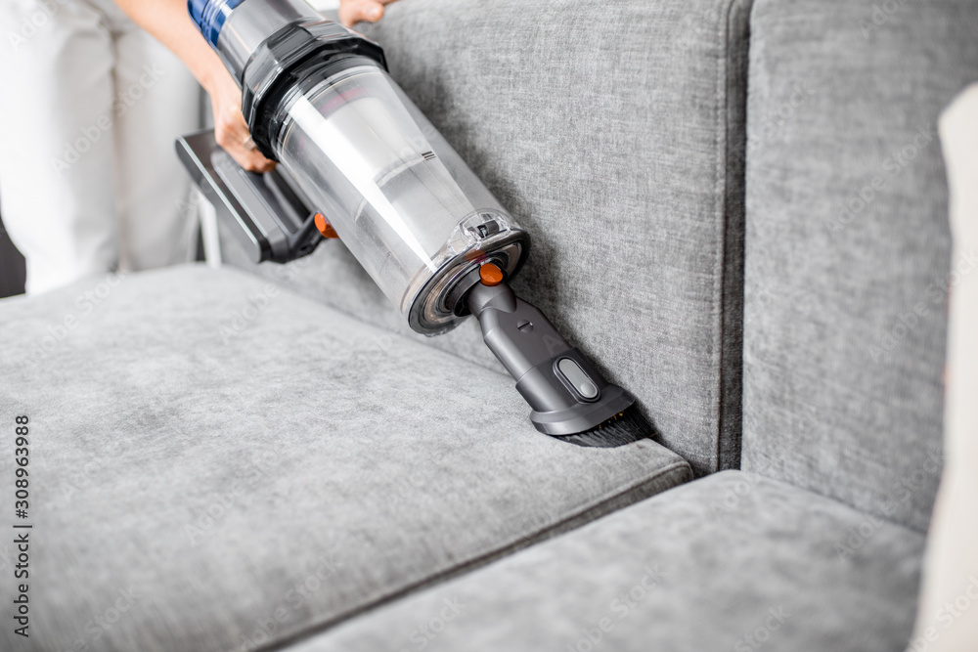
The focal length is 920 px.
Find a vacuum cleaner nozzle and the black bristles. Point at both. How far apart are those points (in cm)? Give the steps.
Vacuum cleaner nozzle: pixel (552, 369), depth ≈ 66.7 cm
Black bristles: pixel (614, 431), depth ≈ 65.0 cm
Offset across the image ≈ 6.1 cm
Depth offset = 66.7 - 65.0 = 1.7 cm
Total distance = √(offset across the image² + depth offset²) = √(6.1² + 1.7²) = 6.3 cm
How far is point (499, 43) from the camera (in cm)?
71.3
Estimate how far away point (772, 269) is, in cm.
57.5
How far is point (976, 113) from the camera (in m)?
0.47
